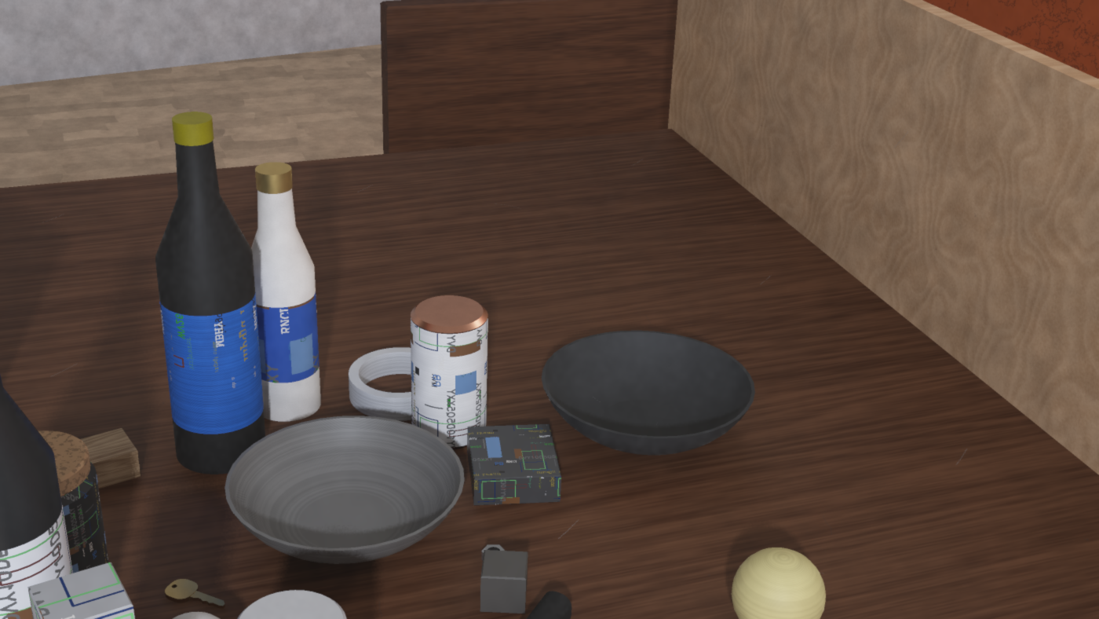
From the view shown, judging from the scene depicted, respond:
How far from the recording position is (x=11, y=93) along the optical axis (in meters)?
3.84

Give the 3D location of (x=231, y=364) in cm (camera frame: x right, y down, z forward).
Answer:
(-25.8, 4.5, 110.0)

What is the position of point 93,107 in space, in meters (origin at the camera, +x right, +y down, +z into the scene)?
(-1.264, -0.561, 3.758)

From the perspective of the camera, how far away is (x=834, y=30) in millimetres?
1506

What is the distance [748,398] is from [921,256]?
0.32 m

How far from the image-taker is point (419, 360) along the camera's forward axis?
1.15m

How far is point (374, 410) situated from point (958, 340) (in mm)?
588

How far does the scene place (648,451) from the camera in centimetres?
114.8

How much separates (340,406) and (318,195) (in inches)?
20.01

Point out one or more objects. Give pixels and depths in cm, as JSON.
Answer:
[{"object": "cube", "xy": [504, 581], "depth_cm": 98.1}, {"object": "bowl", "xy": [345, 488], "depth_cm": 112.1}]

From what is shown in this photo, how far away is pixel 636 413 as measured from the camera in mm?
1243

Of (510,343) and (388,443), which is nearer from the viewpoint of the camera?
(388,443)

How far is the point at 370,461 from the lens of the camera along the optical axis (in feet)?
3.73

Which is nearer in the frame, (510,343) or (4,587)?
(4,587)

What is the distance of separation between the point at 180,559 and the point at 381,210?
694 mm

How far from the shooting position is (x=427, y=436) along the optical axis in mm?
1125

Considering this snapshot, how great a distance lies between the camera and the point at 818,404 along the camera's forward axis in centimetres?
127.8

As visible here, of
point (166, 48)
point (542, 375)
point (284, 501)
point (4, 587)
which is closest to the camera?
point (4, 587)
